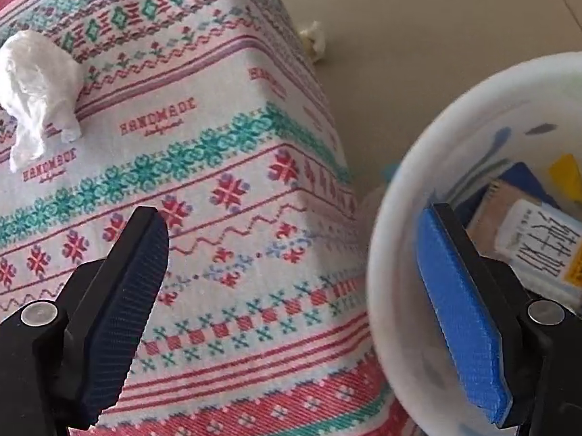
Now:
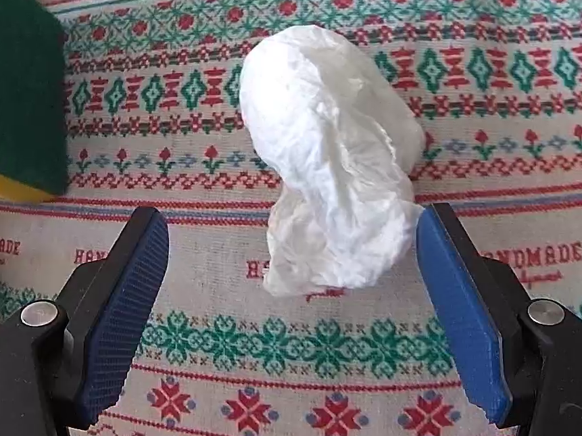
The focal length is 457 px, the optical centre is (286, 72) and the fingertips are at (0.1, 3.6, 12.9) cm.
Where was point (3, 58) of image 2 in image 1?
out of view
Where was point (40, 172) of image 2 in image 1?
out of view
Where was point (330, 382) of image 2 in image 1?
[66, 225]
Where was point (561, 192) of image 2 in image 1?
[176, 70]
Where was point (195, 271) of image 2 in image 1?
[2, 190]
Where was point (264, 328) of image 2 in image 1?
[35, 206]
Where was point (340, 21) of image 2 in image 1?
[48, 24]
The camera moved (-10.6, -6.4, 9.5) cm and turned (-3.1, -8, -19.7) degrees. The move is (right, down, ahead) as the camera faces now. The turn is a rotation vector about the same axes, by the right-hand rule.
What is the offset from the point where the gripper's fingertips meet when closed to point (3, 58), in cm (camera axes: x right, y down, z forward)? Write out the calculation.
In image 1: out of view, so can't triangulate
Estimated depth: about 14.8 cm
Right of the camera: about -10.6 cm
Down from the camera: about -0.5 cm
From the fingertips = (right, down, depth) - fingertips = (-10.6, -0.5, 14.8) - (0.1, 3.6, 12.9) = (-10.7, -4.1, 1.9) cm
Between the fingers? no
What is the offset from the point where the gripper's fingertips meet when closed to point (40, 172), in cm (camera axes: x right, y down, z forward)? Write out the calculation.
In image 1: out of view, so can't triangulate
Estimated depth: about 15.0 cm
Right of the camera: about -9.2 cm
Down from the camera: about 3.7 cm
From the fingertips = (right, down, depth) - fingertips = (-9.2, 3.7, 15.0) - (0.1, 3.6, 12.9) = (-9.3, 0.1, 2.1) cm
Between the fingers? no
